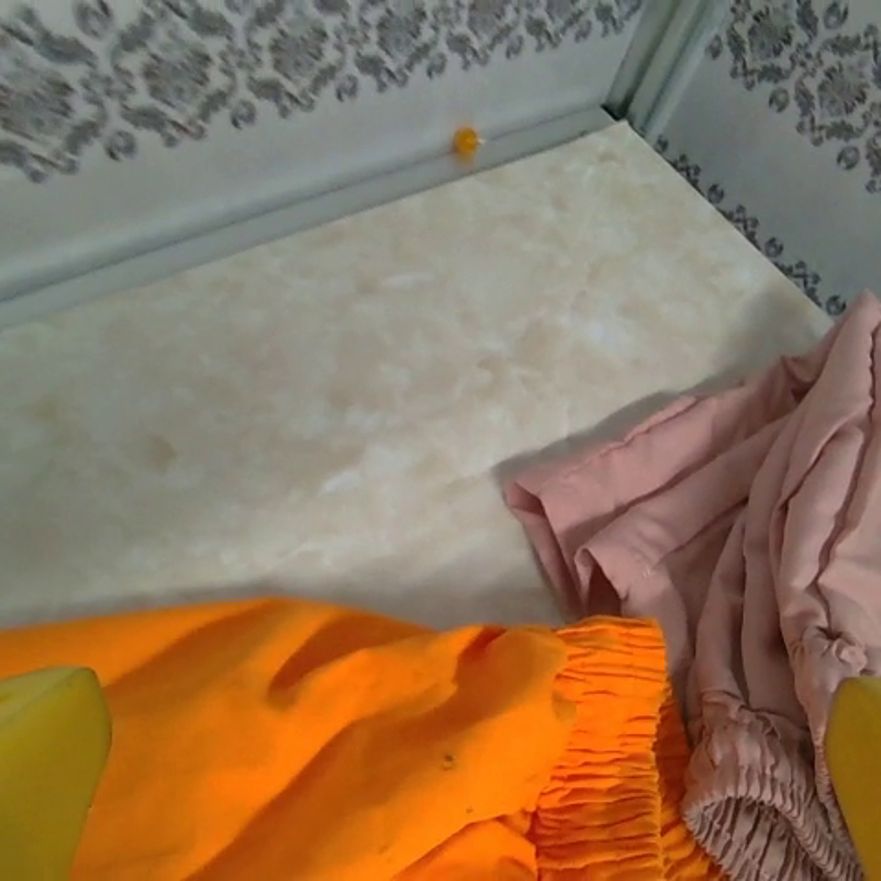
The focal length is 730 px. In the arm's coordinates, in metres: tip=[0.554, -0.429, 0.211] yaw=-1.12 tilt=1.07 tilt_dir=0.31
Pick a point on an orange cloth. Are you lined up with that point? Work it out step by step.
Orange cloth: pixel (300, 738)
Where the gripper would land, going straight down: (348, 825)
Gap right in the picture ≈ -0.015 m
Gap up in the picture ≈ 0.024 m
Picture right, in the arm's axes = (cos(yaw), sin(yaw)) = (cos(-1.12), sin(-1.12)) = (0.436, -0.900)
Picture up, in the arm's axes = (-sin(yaw), cos(yaw)) = (0.900, 0.436)
Move = gap right · picture right + gap up · picture up = -0.015 · (0.436, -0.900) + 0.024 · (0.900, 0.436) = (0.015, 0.024) m
New position = tip + move = (0.554, -0.429) + (0.015, 0.024) = (0.569, -0.405) m
Distance to move = √(0.015² + 0.024²) = 0.028 m
Lined up (within 0.02 m)? 0.028 ≥ 0.02, so no
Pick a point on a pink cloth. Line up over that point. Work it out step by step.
Pink cloth: pixel (826, 522)
Where the gripper would land, going straight down: (348, 825)
Gap right in the picture ≈ 0.170 m
Gap up in the picture ≈ 0.108 m
Picture right, in the arm's axes = (cos(yaw), sin(yaw)) = (cos(-1.12), sin(-1.12)) = (0.436, -0.900)
Picture up, in the arm's axes = (-sin(yaw), cos(yaw)) = (0.900, 0.436)
Move = gap right · picture right + gap up · picture up = 0.170 · (0.436, -0.900) + 0.108 · (0.900, 0.436) = (0.171, -0.106) m
New position = tip + move = (0.554, -0.429) + (0.171, -0.106) = (0.725, -0.535) m
Distance to move = √(0.171² + (-0.106)²) = 0.201 m
Lined up before moving (within 0.02 m)? 0.201 ≥ 0.02, so no
